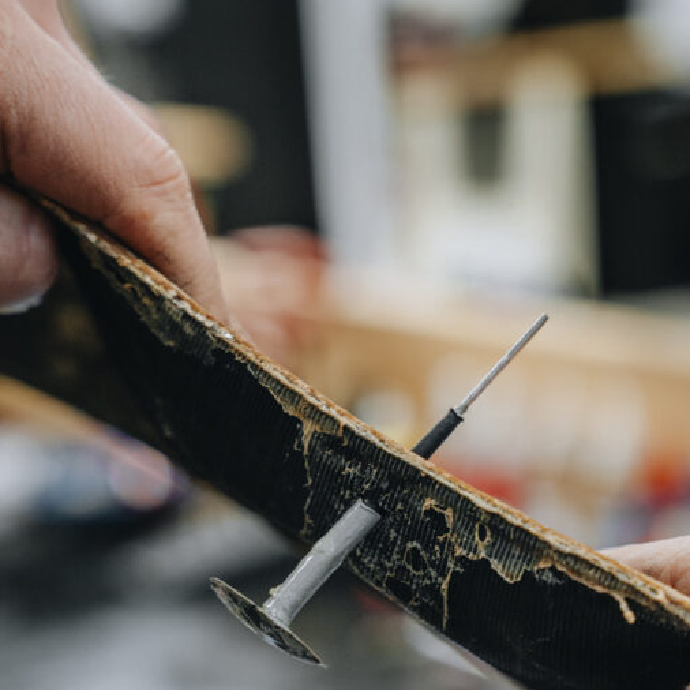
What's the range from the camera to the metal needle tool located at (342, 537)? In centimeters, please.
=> The distance between the lens and the metal needle tool located at (342, 537) is 18.3 cm.
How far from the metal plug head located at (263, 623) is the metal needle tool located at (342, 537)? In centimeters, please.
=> The direct distance between the metal needle tool located at (342, 537) and the metal plug head located at (263, 623) works out to 1.8 cm.
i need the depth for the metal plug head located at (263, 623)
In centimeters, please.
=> The camera is separated from the metal plug head located at (263, 623) by 17.3 cm.
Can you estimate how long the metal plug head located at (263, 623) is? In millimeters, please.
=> The longest measurement of the metal plug head located at (263, 623) is around 20 mm.
